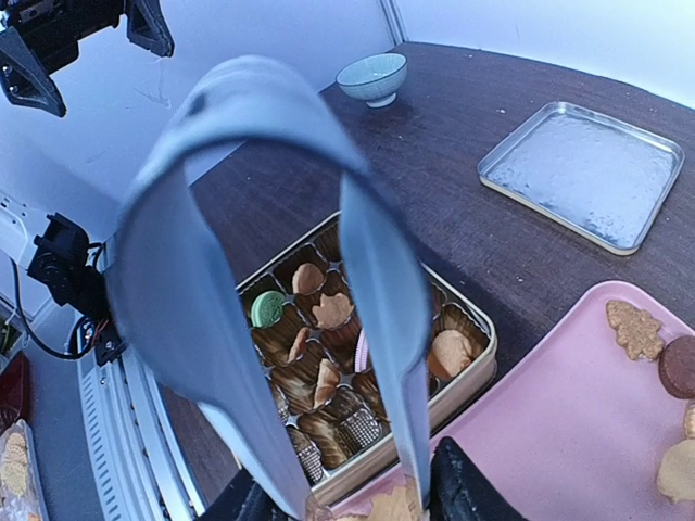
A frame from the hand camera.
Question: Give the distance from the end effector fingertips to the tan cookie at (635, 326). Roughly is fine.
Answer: 23 cm

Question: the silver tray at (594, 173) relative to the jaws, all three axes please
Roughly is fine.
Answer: Right by 24 cm, up by 4 cm and forward by 26 cm

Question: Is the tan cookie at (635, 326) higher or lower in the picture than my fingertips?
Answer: Higher

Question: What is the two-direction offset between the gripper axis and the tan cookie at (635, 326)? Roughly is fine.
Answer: Right by 20 cm and down by 4 cm

